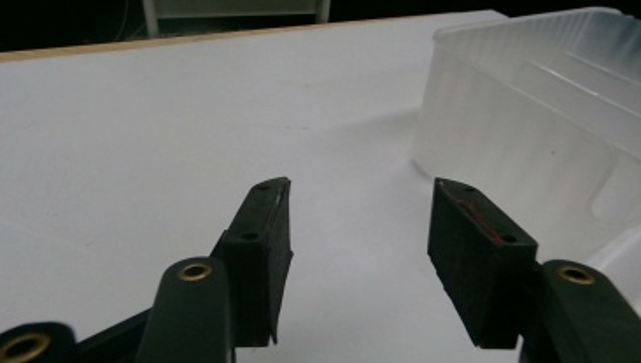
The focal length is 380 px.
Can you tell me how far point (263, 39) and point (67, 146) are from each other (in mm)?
240

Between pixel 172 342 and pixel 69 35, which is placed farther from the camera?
pixel 69 35

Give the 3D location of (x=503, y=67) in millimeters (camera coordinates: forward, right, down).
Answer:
(286, 138, -86)

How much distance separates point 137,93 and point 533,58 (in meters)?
0.314

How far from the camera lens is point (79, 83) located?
0.311m

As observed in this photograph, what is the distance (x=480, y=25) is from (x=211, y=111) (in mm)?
206

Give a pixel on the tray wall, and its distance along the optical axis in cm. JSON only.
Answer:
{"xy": [515, 144], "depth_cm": 19.9}

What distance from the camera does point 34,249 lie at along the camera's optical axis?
0.192m

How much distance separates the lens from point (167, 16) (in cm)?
153.2

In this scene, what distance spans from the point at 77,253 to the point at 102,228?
0.018 metres

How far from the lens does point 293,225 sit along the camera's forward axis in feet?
0.738

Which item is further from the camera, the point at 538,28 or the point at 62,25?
the point at 62,25

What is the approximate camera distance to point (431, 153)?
10.23 inches

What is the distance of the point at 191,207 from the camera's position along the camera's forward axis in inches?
8.88

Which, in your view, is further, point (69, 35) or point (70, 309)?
point (69, 35)

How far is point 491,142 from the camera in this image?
0.699 ft

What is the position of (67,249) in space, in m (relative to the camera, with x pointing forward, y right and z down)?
(0.194, -0.129, 0.035)

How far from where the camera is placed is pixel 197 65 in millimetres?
357
